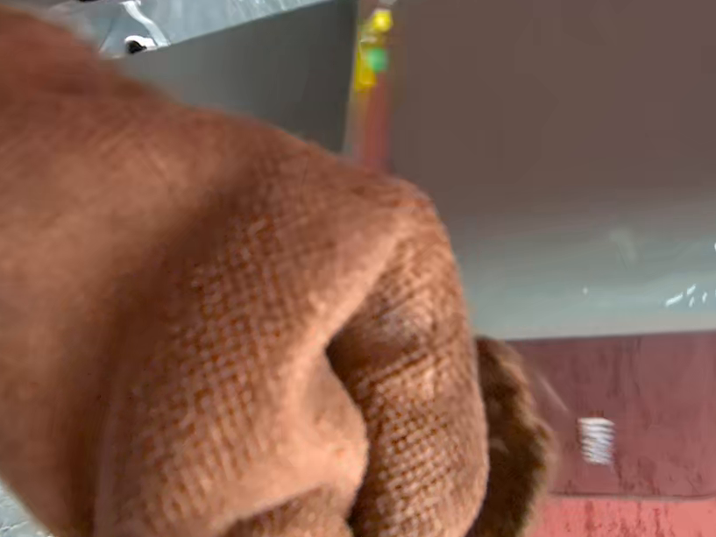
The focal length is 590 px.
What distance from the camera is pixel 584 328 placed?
11.2 centimetres

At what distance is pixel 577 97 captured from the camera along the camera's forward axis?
0.11 metres

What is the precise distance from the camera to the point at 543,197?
4.26 inches

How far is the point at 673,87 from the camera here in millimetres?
109

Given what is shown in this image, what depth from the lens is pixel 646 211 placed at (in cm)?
10.3

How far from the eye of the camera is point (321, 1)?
6.07 inches

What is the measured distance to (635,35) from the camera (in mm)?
116

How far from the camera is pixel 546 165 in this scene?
110 millimetres

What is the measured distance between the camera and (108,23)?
0.565 ft
